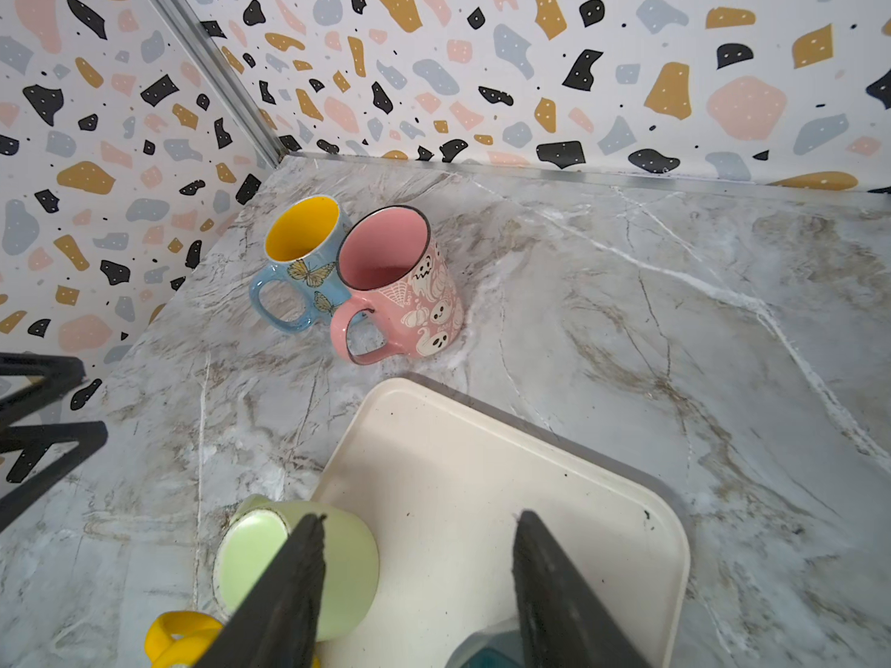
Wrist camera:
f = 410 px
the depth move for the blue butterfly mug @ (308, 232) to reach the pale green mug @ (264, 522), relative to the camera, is closer
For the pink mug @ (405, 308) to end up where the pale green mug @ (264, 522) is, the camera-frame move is 8.6 cm to the left, 12.5 cm down and 8.4 cm back.
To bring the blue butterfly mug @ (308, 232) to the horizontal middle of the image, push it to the right.
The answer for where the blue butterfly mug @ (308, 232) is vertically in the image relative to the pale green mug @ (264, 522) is up.
